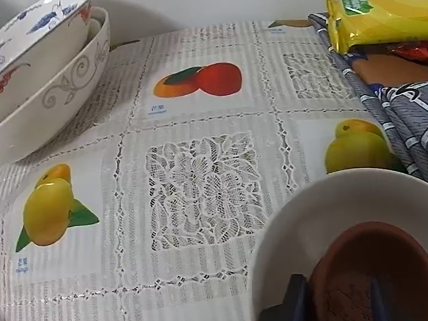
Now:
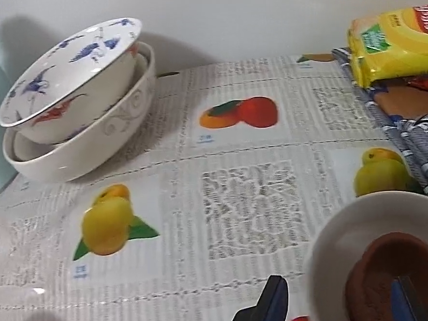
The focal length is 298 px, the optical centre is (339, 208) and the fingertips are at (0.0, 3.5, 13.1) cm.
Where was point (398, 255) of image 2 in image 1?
[374, 249]
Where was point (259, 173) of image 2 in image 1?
[213, 146]
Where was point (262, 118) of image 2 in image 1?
[224, 86]
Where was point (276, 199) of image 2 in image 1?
[230, 178]
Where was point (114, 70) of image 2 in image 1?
[61, 36]
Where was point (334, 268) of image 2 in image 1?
[293, 264]
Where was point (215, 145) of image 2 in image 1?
[167, 116]
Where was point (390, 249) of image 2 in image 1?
[364, 241]
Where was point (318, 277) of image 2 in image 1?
[271, 274]
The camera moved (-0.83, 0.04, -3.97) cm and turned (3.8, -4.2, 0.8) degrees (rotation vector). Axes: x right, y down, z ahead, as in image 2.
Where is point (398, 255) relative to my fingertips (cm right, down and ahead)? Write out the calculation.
Same point in image 1: (374, 249)
Lens distortion: small
Without the rotation = (374, 249) rotated by (-3.8, 4.2, -0.8) degrees = (398, 269)
Disparity in y = 269 - 255 = 14 px
Pixels from centre = 269 - 208 = 61 px
Depth = (focal length * move down - pixels from centre * move ahead) / disparity = (298 * 0.04 - 61 * (-3.97)) / 14 = (11.92 - (-242.17)) / 14 = 254.09 / 14 = 18.1 cm
Right of the camera = (x - centre x) * depth / focal length = (398 - 339) * 18.1 / 298 = 3.6 cm
Down from the camera = (y - centre y) * depth / focal length = (255 - 208) * 18.1 / 298 = 2.9 cm
Offset = (right, down, depth) - fingertips = (3.6, 2.9, 18.1) - (0.0, 3.5, 13.1) = (3.6, -0.6, 5.0) cm
Between the fingers? no
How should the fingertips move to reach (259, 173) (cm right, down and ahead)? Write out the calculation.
Same point in image 1: (213, 146)
Lens distortion: too large to triangulate
Estimated depth ~ 24.5 cm
Right of the camera ~ -6.7 cm
Down from the camera ~ -3.0 cm
Offset = (right, down, depth) - fingertips = (-6.7, -3.0, 24.5) - (0.0, 3.5, 13.1) = (-6.7, -6.5, 11.4) cm
Between the fingers? no
